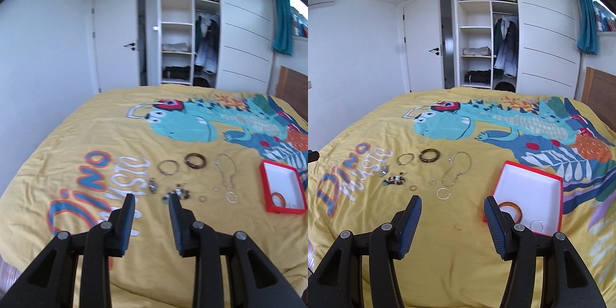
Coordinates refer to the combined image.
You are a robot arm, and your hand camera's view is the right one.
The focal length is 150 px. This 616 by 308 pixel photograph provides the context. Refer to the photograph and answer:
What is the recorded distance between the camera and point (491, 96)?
42.21 inches

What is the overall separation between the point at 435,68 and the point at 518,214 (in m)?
2.023

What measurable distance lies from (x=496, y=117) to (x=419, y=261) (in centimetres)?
74.5

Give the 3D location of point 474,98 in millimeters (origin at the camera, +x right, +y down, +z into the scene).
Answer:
(95, -400, 1011)

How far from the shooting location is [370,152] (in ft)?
1.803

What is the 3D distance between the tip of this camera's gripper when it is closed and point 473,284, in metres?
0.241

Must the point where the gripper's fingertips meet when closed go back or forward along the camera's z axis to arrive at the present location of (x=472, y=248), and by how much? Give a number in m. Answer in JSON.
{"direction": "forward", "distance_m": 0.153}

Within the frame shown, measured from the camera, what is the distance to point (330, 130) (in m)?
1.114

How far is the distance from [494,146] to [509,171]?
0.140 metres

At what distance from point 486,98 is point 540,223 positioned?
2.996 feet

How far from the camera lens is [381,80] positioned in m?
1.720

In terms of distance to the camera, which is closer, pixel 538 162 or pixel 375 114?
pixel 538 162

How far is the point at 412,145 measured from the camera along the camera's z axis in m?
0.592

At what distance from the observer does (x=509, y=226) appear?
76 millimetres

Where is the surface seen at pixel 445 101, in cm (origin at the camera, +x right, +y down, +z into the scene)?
(-11.7, -38.7, 101.4)

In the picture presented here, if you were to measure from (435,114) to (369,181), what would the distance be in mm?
540

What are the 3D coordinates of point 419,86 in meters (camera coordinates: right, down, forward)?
(-0.681, -1.120, 2.158)

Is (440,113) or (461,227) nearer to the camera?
(461,227)

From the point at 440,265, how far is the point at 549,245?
27.9cm

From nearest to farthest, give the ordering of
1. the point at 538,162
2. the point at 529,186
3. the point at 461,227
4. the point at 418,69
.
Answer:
1. the point at 461,227
2. the point at 529,186
3. the point at 538,162
4. the point at 418,69

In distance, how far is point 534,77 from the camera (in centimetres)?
128.9

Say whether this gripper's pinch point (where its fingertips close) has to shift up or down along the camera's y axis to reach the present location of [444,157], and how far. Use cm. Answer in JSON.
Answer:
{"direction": "up", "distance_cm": 3.2}

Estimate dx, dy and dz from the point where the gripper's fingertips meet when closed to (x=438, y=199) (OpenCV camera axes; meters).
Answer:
(-0.057, 0.084, 0.261)

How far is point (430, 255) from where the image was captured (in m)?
0.262

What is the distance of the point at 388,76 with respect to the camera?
186.0cm

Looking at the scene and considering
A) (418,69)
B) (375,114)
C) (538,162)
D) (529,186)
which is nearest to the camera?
(529,186)

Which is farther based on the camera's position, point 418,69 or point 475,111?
point 418,69
